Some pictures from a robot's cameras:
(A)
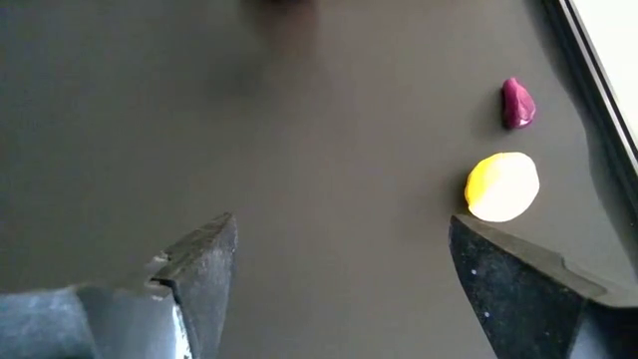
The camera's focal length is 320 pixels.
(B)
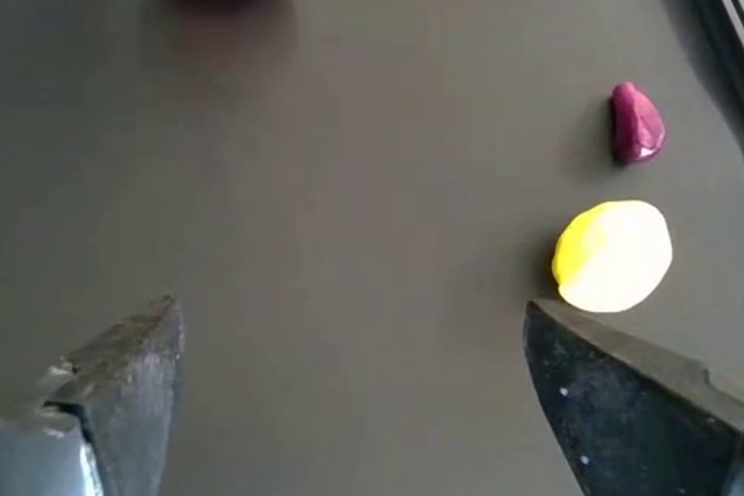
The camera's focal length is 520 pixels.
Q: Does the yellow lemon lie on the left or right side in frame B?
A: right
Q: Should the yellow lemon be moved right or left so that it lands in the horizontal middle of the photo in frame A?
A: left
